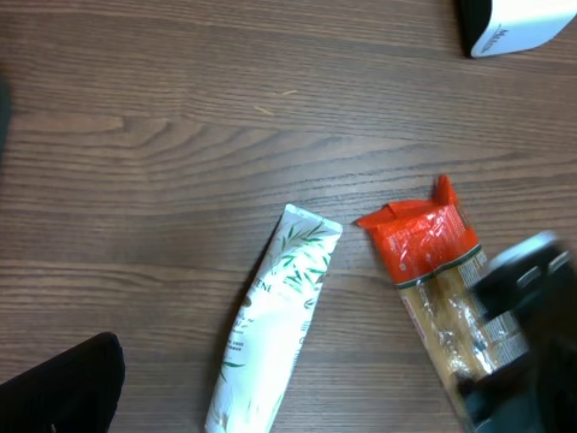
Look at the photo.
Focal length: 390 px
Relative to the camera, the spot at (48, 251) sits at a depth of 328mm.
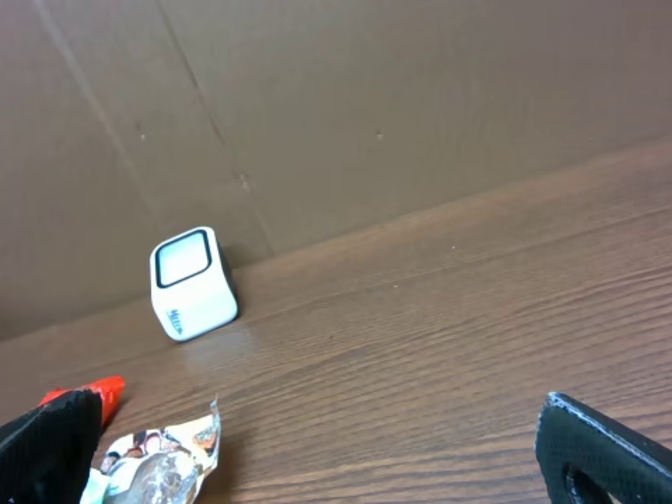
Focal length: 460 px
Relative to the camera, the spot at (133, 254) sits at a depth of 678mm.
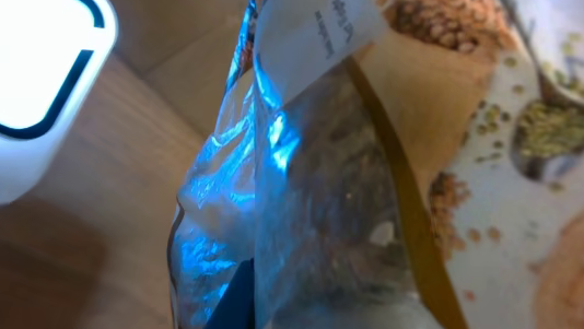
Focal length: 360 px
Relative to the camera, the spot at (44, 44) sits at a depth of 172mm.
